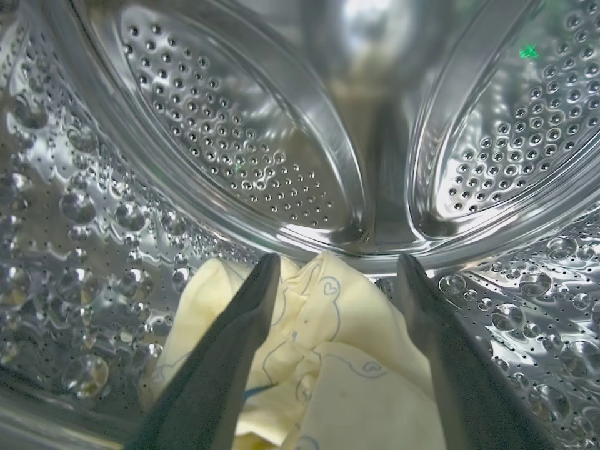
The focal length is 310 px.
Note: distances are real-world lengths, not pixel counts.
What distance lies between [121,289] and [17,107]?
15.0 centimetres

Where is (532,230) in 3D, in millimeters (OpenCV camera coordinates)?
(231, 6, 272)

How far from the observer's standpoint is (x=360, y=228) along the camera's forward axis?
0.34 metres

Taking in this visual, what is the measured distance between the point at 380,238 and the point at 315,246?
0.250ft

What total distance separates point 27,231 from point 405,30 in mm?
300

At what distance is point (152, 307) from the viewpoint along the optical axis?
0.26 metres

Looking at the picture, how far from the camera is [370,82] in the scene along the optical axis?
0.24 metres

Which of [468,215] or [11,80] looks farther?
[468,215]

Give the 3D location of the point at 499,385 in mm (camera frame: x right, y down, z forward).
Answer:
(40, 33, 57)

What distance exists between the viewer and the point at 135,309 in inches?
9.92

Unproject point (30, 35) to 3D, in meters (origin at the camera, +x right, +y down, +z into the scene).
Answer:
(-0.198, -0.139, 0.232)

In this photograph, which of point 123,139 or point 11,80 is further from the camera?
point 123,139

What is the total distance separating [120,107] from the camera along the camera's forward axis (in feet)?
0.95

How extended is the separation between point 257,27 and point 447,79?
15.5cm

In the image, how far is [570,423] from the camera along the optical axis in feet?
0.57

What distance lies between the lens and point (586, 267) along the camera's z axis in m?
0.22

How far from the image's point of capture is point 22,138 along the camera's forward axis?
0.755 ft

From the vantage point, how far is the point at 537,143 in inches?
9.70

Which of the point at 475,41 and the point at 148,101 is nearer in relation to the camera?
the point at 475,41

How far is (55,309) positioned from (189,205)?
14.5 centimetres

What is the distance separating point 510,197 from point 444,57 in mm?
156
